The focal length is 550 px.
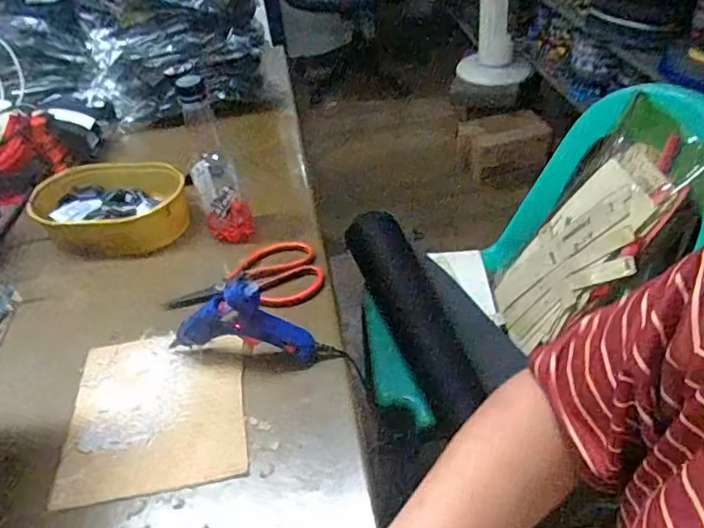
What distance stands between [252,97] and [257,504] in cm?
70.1

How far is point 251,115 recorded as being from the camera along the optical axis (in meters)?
0.960

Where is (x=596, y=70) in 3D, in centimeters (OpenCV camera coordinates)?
(74.4, -59.0, 164.3)

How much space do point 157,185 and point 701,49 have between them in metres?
1.151

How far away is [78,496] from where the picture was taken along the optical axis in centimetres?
46.1

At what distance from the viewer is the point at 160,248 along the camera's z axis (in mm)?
699

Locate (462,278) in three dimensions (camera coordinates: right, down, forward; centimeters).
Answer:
(20.1, 2.7, 99.4)

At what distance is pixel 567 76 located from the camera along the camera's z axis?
1.733m

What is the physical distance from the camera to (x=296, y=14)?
8.797 ft

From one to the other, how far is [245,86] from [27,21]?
32.1cm

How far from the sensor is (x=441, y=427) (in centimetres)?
77.7

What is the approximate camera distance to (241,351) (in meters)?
0.557

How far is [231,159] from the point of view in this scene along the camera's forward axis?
3.304 feet

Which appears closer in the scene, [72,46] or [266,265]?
[266,265]

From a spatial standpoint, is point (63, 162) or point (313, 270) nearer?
point (313, 270)

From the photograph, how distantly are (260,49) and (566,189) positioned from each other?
0.569 m

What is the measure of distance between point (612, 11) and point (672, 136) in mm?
974

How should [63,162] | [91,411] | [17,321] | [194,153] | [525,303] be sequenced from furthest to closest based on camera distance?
[194,153], [525,303], [63,162], [17,321], [91,411]

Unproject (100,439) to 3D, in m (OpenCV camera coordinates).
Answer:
(-0.223, 0.156, 0.500)

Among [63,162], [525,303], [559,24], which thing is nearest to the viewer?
[63,162]

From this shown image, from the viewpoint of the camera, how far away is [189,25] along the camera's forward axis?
828mm

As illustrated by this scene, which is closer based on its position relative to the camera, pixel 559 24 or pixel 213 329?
pixel 213 329

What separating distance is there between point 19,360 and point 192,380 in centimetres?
19.2
